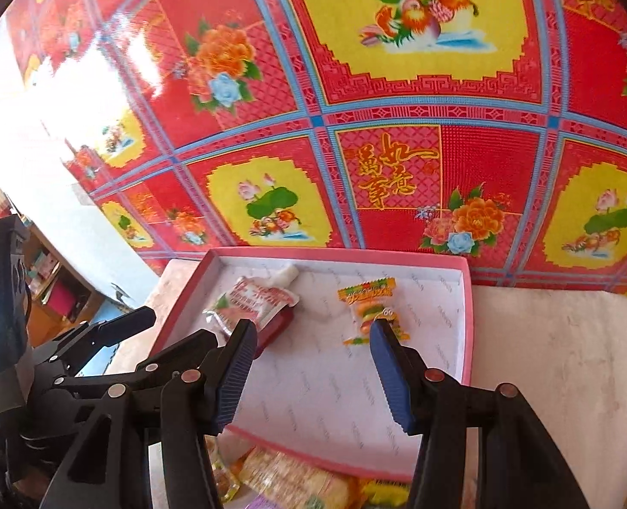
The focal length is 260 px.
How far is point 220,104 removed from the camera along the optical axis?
0.515ft

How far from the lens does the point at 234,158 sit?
0.635 ft

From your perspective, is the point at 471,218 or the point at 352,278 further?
the point at 352,278

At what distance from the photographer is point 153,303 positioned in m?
0.32

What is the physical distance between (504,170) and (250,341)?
173mm

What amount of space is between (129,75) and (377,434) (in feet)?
1.13

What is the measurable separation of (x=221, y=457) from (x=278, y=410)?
0.220 ft

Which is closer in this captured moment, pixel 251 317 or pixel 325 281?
pixel 251 317

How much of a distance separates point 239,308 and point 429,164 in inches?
7.58

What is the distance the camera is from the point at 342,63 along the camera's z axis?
4.57 inches

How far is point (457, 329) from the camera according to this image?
184 mm

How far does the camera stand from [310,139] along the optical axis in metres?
0.16

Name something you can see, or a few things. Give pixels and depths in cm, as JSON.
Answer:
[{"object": "pouch", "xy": [254, 303], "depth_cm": 22.8}, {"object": "candy packet", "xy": [370, 312], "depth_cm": 19.9}]

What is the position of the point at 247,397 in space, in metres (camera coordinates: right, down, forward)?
(-0.057, 0.123, 0.199)

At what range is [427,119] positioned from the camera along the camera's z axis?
0.13m

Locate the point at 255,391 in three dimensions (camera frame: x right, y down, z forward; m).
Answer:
(-0.050, 0.118, 0.202)

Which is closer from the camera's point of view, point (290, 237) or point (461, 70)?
point (461, 70)

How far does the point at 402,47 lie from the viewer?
9.8 centimetres
